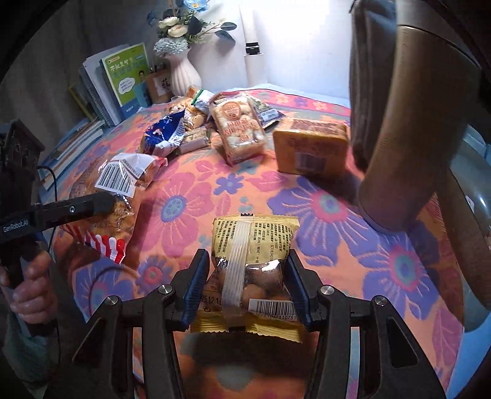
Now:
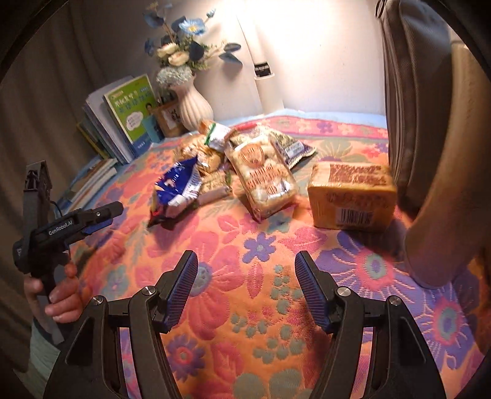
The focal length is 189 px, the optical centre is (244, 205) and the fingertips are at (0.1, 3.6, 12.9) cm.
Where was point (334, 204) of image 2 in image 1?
[294, 149]
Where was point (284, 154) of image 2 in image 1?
[260, 117]
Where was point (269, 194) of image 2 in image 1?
[242, 141]
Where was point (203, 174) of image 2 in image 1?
[187, 129]
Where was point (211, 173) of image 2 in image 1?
[194, 129]
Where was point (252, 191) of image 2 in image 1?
[227, 137]
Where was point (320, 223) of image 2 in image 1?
[282, 168]
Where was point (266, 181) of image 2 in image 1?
[240, 131]
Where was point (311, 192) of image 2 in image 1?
[275, 137]
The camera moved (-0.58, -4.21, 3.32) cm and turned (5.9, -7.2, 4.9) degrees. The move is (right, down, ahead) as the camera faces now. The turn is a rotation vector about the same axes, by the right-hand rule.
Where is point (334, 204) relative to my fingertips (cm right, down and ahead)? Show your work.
Match in image 1: (294, 149)
Lens distortion: too large to triangulate
Depth by eye ≈ 14.1 cm
Right of the camera ≈ 7.3 cm
Down from the camera ≈ -0.1 cm
From the fingertips = (right, down, depth) − fingertips = (7.3, -0.1, 14.1) − (0.1, 3.6, 12.9) = (7.2, -3.7, 1.2) cm
Between the fingers? no
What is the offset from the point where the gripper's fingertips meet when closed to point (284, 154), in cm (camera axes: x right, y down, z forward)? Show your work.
Match in image 1: (260, 117)
Lens distortion: too large to triangulate
Depth by eye ≈ 24.4 cm
Right of the camera ≈ 5.4 cm
Down from the camera ≈ -6.8 cm
From the fingertips = (right, down, depth) − fingertips = (5.4, -6.8, 24.4) − (0.1, 3.6, 12.9) = (5.3, -10.4, 11.5) cm
Between the fingers? no
